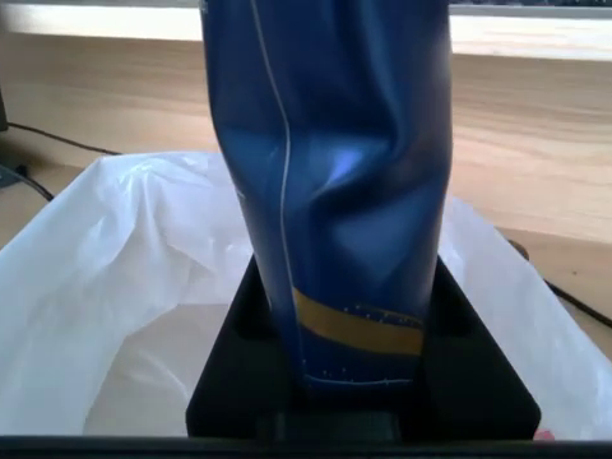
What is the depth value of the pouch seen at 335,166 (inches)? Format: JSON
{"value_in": 2.0}
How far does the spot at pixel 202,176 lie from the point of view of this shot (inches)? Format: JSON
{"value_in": 7.4}
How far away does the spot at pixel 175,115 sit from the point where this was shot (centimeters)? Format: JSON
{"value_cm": 38.7}
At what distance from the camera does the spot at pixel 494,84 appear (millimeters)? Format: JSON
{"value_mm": 309}
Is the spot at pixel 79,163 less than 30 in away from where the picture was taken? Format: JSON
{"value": true}
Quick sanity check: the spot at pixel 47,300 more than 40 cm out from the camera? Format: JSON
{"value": false}
